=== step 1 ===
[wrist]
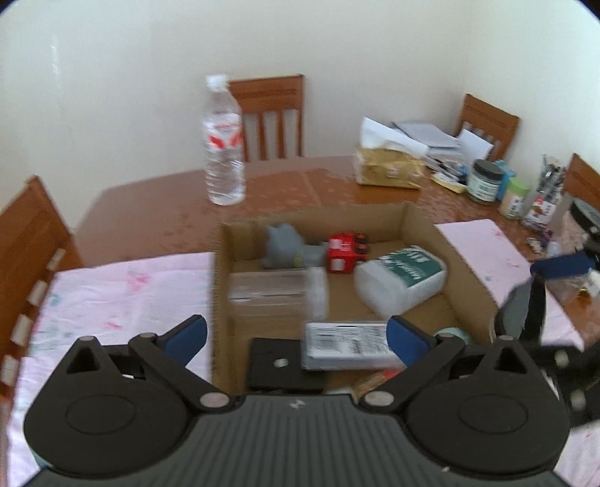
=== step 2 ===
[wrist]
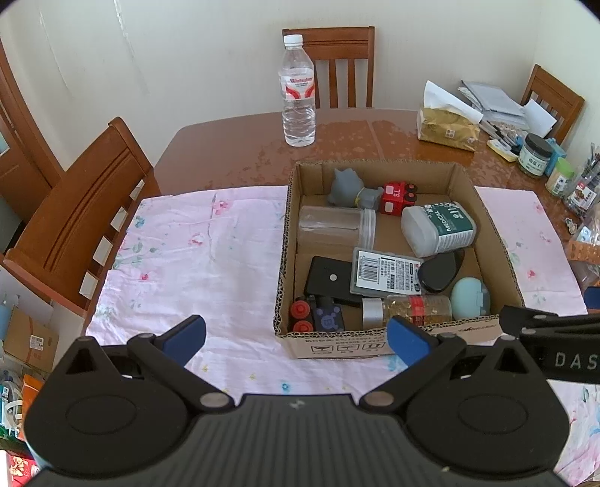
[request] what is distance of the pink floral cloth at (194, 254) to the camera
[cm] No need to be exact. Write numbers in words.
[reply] thirty-eight centimetres
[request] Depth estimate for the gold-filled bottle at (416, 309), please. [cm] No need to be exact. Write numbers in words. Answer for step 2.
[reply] twenty-four centimetres
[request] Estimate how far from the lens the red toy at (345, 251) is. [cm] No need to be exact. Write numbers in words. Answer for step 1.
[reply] thirty-two centimetres
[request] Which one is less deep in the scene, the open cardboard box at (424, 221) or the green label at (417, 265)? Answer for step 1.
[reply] the green label
